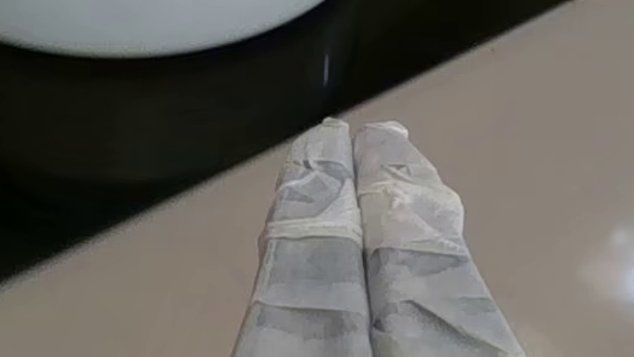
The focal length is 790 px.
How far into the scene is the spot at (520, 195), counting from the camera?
15.6 in.
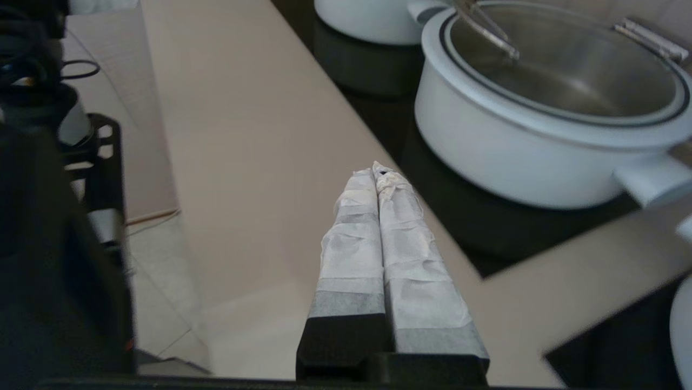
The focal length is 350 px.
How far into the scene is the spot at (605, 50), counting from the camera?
20.6 in.
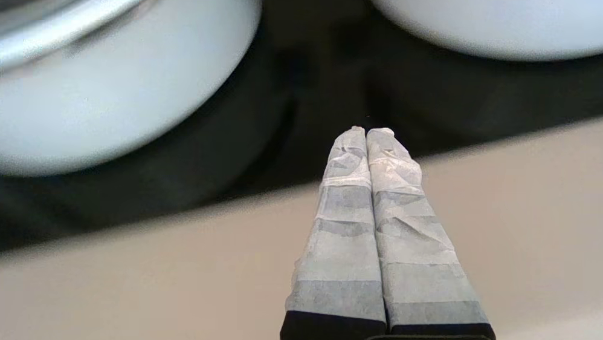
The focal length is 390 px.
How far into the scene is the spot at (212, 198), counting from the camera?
12.2 in.
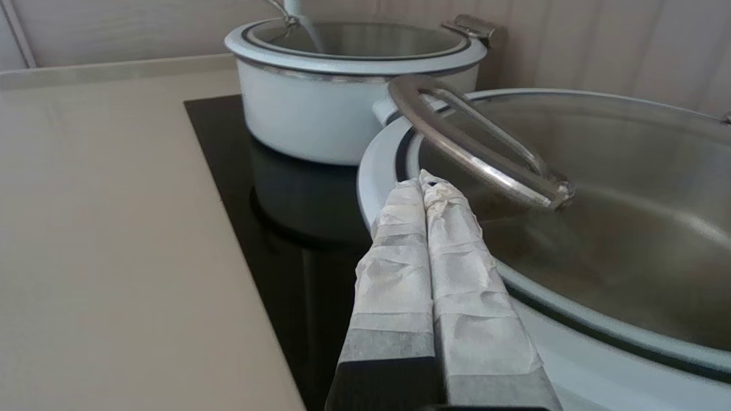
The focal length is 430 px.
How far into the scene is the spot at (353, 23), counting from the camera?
27.9 in.
